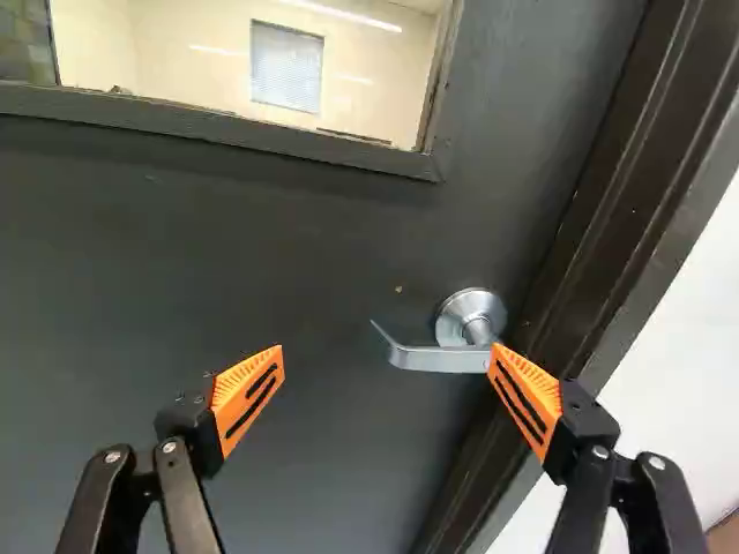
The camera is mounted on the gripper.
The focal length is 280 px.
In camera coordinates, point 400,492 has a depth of 18.3 inches.
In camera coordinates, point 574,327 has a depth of 10.6 inches.
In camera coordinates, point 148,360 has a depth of 11.8 inches.
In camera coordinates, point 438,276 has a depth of 11.8 inches.
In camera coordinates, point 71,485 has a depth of 14.5 inches.
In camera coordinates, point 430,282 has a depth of 11.8 inches.
